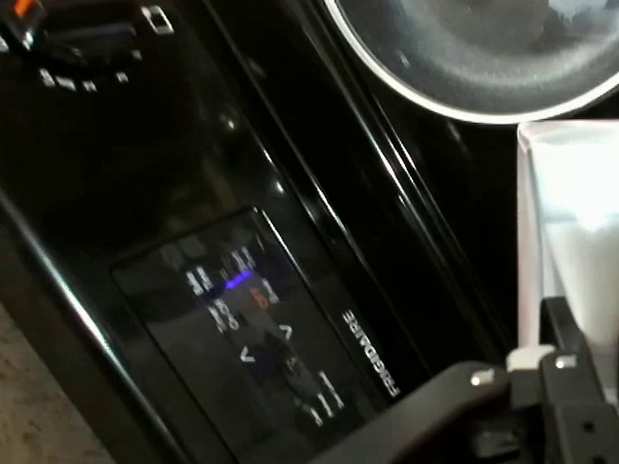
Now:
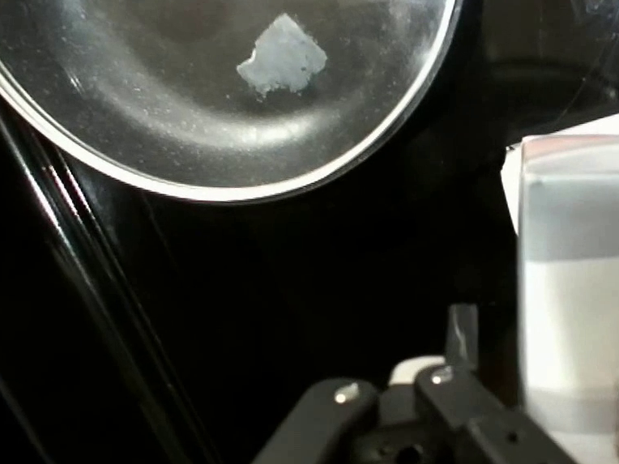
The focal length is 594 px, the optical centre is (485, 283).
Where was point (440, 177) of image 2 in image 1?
out of view
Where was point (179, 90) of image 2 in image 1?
[480, 44]
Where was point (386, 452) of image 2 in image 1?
on the gripper
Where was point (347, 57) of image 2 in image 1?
out of view
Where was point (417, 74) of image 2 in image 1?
out of view
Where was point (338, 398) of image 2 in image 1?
on the gripper
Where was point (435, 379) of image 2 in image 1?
on the gripper
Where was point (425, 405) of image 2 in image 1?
on the gripper
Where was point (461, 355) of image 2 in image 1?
on the gripper
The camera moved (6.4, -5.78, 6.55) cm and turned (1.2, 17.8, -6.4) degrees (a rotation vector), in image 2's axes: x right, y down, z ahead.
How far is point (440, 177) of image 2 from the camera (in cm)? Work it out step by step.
In image 1: out of view, so can't triangulate
Depth: about 39.4 cm
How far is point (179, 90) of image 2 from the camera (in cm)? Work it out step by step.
In image 1: (480, 44)
Lens distortion: small
Corrected for the turn = (480, 44) rotated by (-1.2, -17.8, 6.4) degrees = (318, 38)
Shift in x = 318 - 179 = 139 px
Pixels from centre = 318 - 485 = -167 px
Depth = (focal length * move right - pixels from centre * move ahead) / shift = (594 * 6.4 - (-167) * 6.55) / 139 = (3801.6 - (-1093.85)) / 139 = 4895.45 / 139 = 35.2 cm
